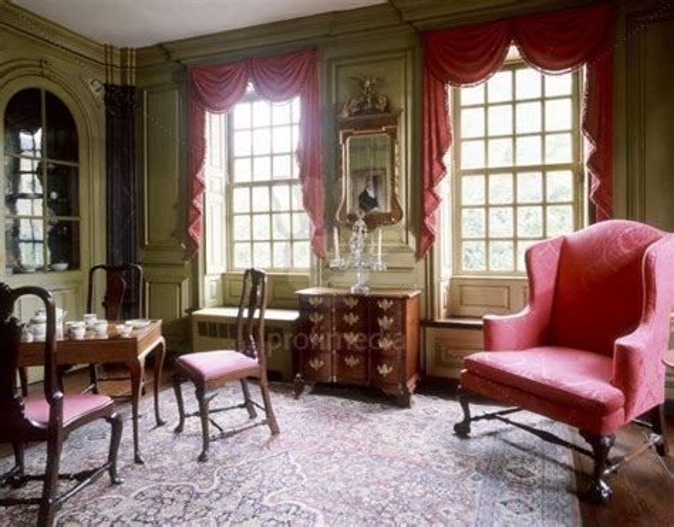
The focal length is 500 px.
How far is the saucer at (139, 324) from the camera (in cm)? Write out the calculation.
Opposite edges: (124, 323), (150, 323)
True size ≈ 14.7 cm
Size in the image = 150 - 124 = 26 px
Depth = focal length · true size / size in the image = 500 · 14.7 / 26 = 282.7 cm
